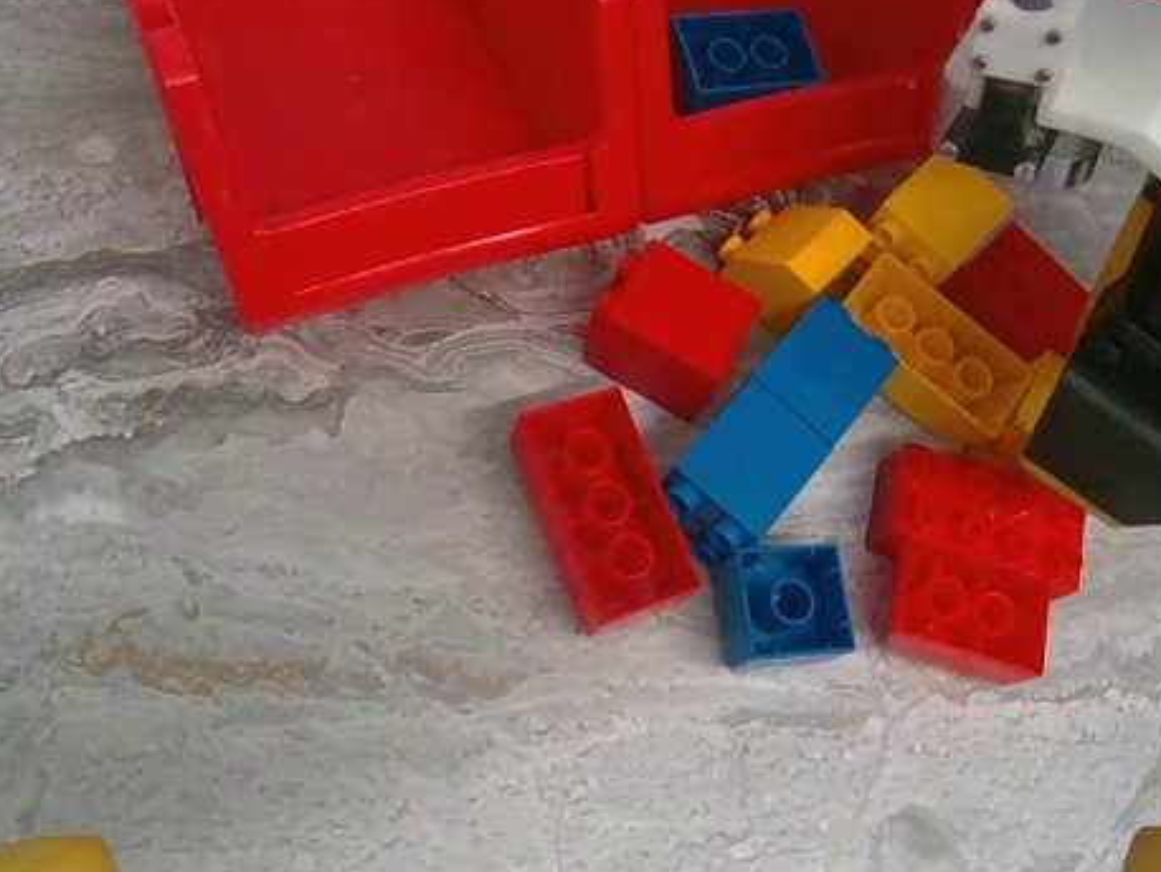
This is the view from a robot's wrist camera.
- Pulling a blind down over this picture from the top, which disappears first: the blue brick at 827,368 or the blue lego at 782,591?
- the blue brick
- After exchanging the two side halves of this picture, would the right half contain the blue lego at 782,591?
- no
